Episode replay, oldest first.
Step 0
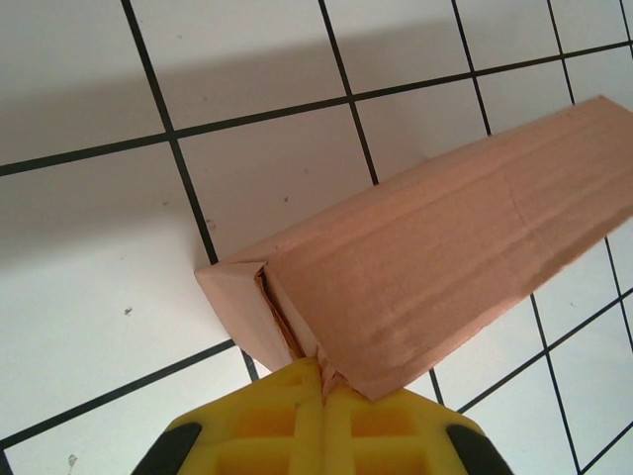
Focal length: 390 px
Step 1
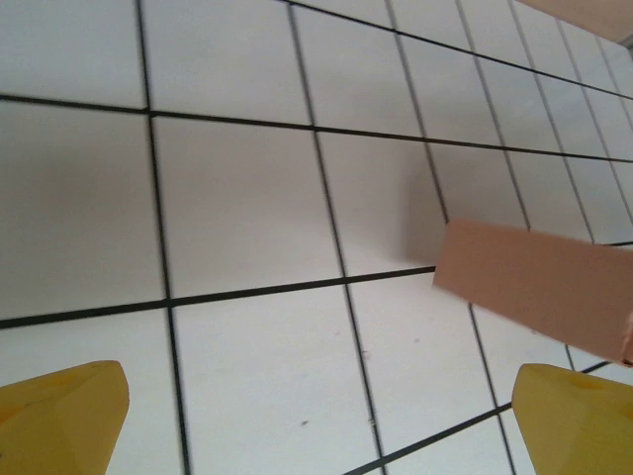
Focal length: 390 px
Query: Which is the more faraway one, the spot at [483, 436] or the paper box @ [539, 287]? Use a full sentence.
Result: From the camera's viewpoint, the farther of the spot at [483, 436] and the paper box @ [539, 287] is the spot at [483, 436].
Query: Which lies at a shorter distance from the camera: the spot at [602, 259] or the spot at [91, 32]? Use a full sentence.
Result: For the spot at [602, 259] versus the spot at [91, 32], closer to the camera is the spot at [602, 259].
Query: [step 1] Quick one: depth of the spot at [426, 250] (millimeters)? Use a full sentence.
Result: The range from the camera to the spot at [426, 250] is 271 millimetres.
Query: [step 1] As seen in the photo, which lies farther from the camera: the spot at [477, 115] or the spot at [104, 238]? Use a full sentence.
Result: Of the spot at [477, 115] and the spot at [104, 238], the camera is farther from the spot at [477, 115].
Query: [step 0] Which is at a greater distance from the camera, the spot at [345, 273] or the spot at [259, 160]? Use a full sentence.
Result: Depth comparison of the spot at [345, 273] and the spot at [259, 160]: the farther is the spot at [259, 160].
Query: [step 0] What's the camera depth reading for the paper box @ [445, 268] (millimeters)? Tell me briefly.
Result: The paper box @ [445, 268] sits 107 millimetres from the camera.
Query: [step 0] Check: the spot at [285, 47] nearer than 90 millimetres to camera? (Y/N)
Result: N
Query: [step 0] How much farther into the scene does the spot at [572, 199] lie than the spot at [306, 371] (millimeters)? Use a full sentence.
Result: Along the depth axis, the spot at [572, 199] lies beyond the spot at [306, 371] by 42 millimetres.
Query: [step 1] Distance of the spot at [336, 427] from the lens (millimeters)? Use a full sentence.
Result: Relative to the camera, the spot at [336, 427] sits at a depth of 204 millimetres.
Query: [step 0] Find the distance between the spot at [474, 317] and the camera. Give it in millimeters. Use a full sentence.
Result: The photo places the spot at [474, 317] at a depth of 98 millimetres.
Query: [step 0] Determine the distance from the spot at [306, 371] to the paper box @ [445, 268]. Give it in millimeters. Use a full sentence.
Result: The spot at [306, 371] and the paper box @ [445, 268] are 48 millimetres apart.
